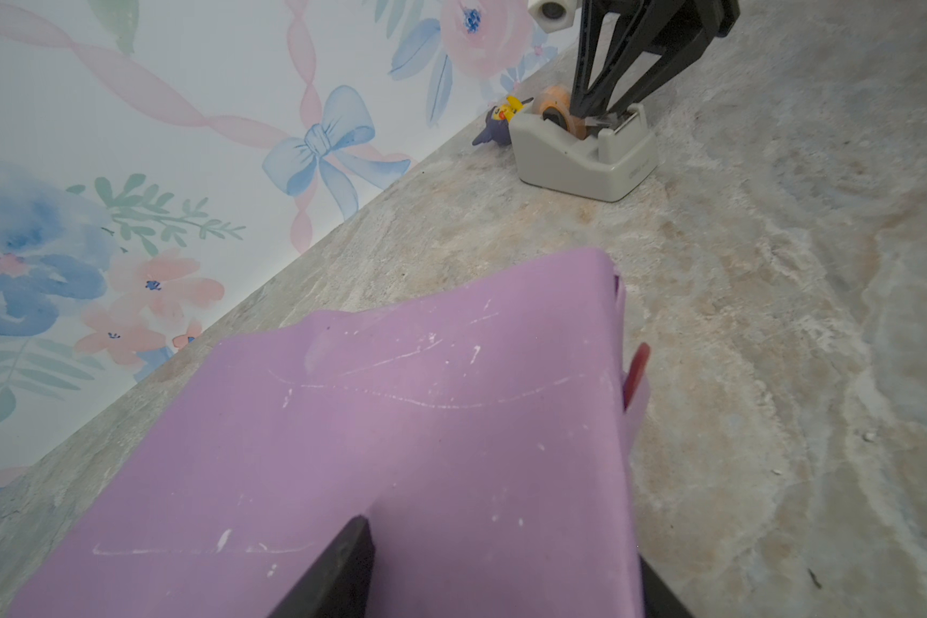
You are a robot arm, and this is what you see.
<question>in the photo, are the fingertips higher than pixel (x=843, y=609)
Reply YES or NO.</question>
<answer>YES</answer>
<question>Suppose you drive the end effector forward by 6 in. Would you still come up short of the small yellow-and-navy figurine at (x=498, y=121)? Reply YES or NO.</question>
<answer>YES</answer>
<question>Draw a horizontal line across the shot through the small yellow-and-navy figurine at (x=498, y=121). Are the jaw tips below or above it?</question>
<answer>below</answer>
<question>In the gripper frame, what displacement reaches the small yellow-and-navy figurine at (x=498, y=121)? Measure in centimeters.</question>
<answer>2.0 cm right, 10.0 cm up, 37.1 cm forward</answer>
